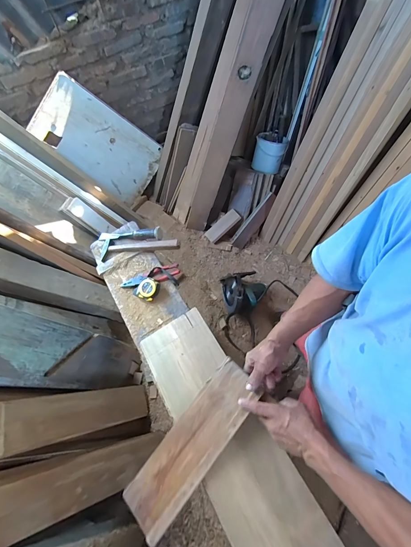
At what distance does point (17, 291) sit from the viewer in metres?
0.970

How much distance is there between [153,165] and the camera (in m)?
1.584

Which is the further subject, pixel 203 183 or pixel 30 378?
pixel 203 183

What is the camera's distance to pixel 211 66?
120.0 centimetres

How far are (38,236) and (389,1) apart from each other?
1561 millimetres

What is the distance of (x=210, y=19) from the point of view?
3.322 ft

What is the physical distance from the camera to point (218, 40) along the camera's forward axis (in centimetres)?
111.3

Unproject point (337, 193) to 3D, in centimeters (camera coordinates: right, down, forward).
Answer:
(62.4, -38.4, 123.1)

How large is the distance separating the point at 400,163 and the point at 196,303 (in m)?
1.099

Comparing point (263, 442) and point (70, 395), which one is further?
point (70, 395)

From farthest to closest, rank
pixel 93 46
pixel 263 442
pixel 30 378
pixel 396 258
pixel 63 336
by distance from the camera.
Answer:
pixel 93 46 > pixel 63 336 > pixel 30 378 > pixel 263 442 > pixel 396 258

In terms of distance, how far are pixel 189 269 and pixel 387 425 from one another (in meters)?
1.249

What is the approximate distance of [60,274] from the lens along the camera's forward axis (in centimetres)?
109.2

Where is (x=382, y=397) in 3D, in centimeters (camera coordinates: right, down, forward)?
(20.8, 14.3, 33.5)

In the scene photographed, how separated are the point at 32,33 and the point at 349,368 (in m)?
1.425

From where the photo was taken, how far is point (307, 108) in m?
1.381

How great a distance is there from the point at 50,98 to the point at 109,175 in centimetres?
44.5

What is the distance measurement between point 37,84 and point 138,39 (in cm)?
48.4

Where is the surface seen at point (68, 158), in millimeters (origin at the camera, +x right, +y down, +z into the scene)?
(-674, -573, 1295)

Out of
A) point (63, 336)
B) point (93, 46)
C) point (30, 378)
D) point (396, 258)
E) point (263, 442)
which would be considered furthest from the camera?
point (93, 46)

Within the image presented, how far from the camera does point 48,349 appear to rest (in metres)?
0.898

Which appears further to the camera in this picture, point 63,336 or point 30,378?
point 63,336

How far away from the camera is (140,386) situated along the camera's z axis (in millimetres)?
1212
